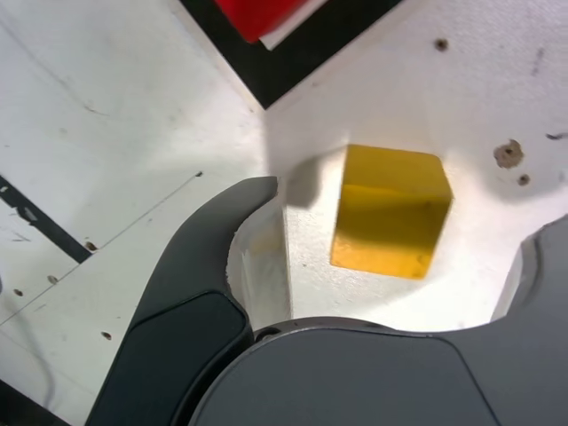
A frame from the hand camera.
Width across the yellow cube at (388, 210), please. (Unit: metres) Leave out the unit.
0.039
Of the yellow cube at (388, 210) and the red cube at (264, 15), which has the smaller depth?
red cube
